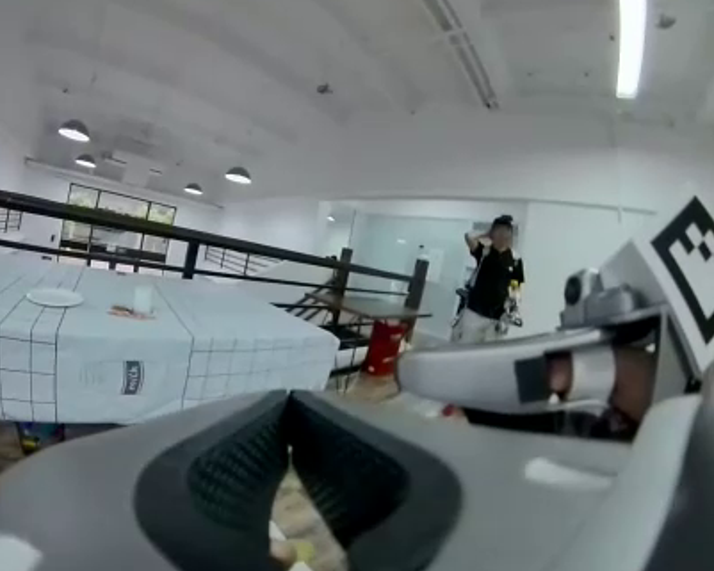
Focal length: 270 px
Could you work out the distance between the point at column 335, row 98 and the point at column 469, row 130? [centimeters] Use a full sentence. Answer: The distance of the point at column 335, row 98 from the point at column 469, row 130 is about 194.1 cm.
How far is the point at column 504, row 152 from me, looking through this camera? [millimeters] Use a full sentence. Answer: The point at column 504, row 152 has a depth from the camera of 2923 mm.
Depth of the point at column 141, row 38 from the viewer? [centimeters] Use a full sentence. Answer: Seen from the camera, the point at column 141, row 38 lies at a depth of 173.3 cm.
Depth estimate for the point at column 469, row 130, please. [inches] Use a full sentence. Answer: The depth of the point at column 469, row 130 is 123.5 in.
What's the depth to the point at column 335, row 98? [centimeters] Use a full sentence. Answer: The camera is separated from the point at column 335, row 98 by 343.9 cm.
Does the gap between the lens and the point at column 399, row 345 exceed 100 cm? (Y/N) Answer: Y
